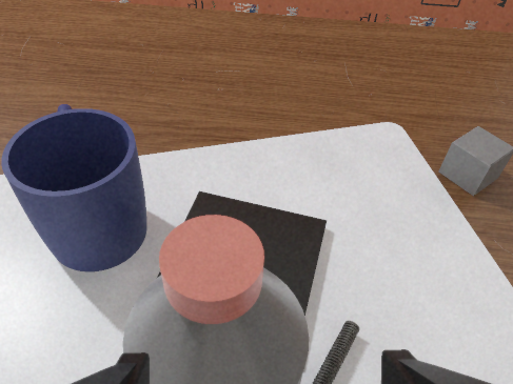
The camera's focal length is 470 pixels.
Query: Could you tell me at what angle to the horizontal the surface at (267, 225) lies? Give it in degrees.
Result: 0 deg
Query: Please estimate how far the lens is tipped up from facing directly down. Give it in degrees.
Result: 43 deg
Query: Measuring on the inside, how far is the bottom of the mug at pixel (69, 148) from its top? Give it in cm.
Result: 7.7 cm
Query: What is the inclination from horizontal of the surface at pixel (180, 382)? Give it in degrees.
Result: 57 deg
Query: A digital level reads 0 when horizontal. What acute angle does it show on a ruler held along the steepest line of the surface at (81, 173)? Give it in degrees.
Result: 86 deg
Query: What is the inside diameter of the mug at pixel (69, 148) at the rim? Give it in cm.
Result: 7.0 cm
